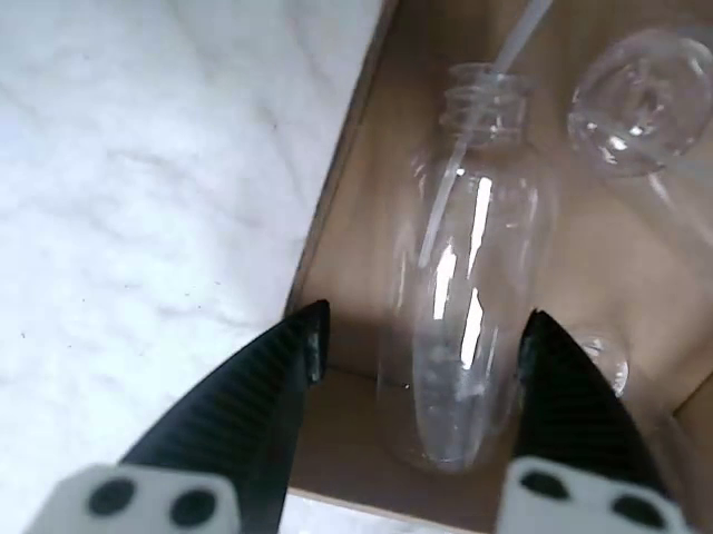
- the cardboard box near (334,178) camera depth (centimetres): 14.9
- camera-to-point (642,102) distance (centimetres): 13.8
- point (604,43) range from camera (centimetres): 13.2
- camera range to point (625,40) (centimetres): 13.1
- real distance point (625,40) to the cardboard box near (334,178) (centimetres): 8.5
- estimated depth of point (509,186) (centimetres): 15.1
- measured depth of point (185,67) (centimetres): 13.9
